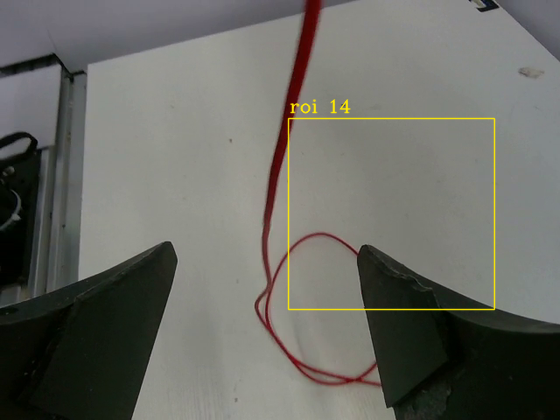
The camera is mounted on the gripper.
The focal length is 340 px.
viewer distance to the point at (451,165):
0.418m
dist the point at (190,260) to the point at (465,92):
0.433m
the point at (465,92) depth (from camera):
0.474m
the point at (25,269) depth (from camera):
0.399m
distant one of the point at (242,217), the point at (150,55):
The point at (150,55)
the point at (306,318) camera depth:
0.346m
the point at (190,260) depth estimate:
0.390m
